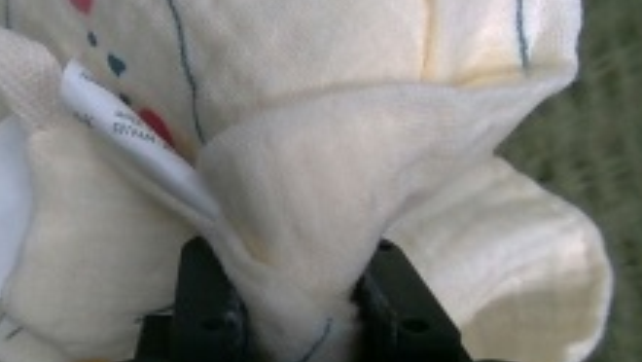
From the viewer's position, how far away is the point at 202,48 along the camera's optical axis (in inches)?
3.63

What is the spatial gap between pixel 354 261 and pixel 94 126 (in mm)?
46

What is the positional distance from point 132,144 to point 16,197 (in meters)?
0.035

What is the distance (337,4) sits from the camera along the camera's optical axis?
0.093 metres

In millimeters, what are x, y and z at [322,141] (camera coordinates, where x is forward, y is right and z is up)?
(89, 0, 5)

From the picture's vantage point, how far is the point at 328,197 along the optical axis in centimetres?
9.1

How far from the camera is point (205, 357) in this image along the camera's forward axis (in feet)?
0.249

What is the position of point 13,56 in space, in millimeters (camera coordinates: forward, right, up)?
(106, -53, 22)

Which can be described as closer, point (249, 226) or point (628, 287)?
point (249, 226)

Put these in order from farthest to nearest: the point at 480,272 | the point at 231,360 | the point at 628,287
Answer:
the point at 628,287, the point at 480,272, the point at 231,360

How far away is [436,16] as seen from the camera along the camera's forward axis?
9.9cm

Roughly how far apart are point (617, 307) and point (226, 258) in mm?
117

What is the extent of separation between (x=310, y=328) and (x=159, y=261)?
32 mm

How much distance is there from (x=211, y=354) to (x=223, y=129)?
3.3 centimetres

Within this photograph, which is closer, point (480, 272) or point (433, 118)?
point (433, 118)

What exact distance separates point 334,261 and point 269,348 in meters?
0.016

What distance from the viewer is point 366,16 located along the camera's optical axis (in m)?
0.093

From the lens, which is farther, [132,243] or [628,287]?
[628,287]

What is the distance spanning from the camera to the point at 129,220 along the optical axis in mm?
106

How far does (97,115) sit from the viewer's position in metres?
0.097

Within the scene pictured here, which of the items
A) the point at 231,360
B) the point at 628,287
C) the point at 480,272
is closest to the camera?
the point at 231,360

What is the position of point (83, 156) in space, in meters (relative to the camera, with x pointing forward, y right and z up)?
(0.106, -0.041, 0.004)

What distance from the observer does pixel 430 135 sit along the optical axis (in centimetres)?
9.7
